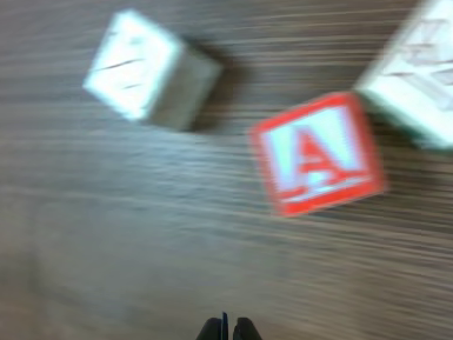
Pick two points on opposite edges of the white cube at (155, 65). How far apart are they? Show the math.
Real span: about 3.2 cm
Edge pixels: (125, 116), (174, 35)
Apparent span = sqrt((174 - 125)^2 + (116 - 35)^2) = 95 px
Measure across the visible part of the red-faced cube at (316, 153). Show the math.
Real span: about 3.0 cm
Edge pixels: (301, 106), (334, 205)
Apparent span = sqrt((334 - 301)^2 + (205 - 106)^2) = 104 px
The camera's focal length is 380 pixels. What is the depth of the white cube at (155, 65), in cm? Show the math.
Distance = focal length * real span / apparent span = 380 * 3.2 / 95 = 12.8 cm
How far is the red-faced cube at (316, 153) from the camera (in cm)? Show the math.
Distance = focal length * real span / apparent span = 380 * 3.0 / 104 = 11.0 cm
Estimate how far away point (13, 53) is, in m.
0.196
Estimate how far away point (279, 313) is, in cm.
14.7
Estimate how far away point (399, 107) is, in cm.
9.9
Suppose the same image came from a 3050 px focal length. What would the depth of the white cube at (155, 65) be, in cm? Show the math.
Distance = focal length * real span / apparent span = 3050 * 3.2 / 95 = 102.7 cm
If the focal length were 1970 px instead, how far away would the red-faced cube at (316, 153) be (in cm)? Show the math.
Distance = focal length * real span / apparent span = 1970 * 3.0 / 104 = 56.8 cm
